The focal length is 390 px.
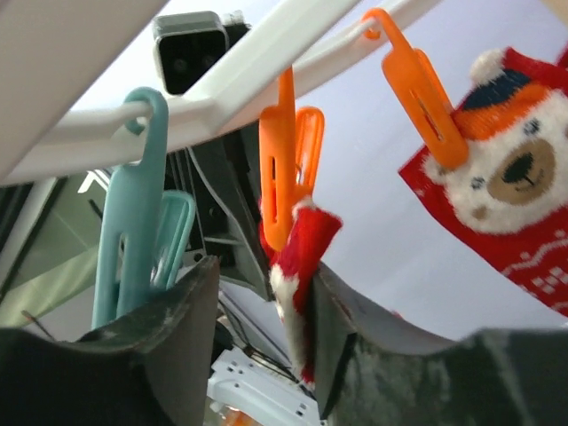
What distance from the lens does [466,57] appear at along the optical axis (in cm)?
56.1

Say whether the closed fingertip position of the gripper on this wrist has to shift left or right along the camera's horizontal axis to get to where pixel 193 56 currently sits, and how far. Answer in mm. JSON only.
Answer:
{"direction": "left", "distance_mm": 47}

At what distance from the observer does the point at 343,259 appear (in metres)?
0.740

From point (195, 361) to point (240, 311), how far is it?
0.741 metres

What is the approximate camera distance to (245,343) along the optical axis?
2.639 ft

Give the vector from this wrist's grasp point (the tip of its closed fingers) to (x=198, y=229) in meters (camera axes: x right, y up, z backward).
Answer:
(-0.048, 0.009, -0.103)

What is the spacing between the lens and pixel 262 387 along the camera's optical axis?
502 millimetres

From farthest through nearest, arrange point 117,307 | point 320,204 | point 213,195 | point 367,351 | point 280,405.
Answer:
point 320,204
point 280,405
point 213,195
point 117,307
point 367,351

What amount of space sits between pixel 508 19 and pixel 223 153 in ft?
1.673

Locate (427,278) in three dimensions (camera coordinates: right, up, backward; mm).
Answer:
(253, -116, -691)

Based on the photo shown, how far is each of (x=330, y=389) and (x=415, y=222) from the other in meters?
0.609

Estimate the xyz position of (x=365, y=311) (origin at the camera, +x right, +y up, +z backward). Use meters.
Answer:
(0.019, -0.023, -0.090)

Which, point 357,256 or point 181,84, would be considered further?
point 357,256

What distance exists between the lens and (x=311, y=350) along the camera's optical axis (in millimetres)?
126

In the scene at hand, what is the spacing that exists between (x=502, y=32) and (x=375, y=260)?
15.75 inches

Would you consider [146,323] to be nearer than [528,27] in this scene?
Yes

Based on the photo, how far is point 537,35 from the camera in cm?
52.4

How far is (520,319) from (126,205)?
0.716m

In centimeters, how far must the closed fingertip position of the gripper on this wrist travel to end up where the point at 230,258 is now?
8.6

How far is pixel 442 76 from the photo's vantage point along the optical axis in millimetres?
581

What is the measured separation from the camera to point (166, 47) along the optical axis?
22.7 cm

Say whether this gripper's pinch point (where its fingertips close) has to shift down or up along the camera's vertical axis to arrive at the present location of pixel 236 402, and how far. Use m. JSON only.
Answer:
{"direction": "down", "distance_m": 0.230}

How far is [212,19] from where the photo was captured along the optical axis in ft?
0.773

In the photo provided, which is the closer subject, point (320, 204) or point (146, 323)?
point (146, 323)

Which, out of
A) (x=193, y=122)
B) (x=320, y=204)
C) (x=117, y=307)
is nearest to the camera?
(x=117, y=307)

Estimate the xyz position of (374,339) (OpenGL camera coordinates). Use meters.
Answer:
(0.016, -0.023, -0.069)

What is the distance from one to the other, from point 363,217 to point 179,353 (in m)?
0.637
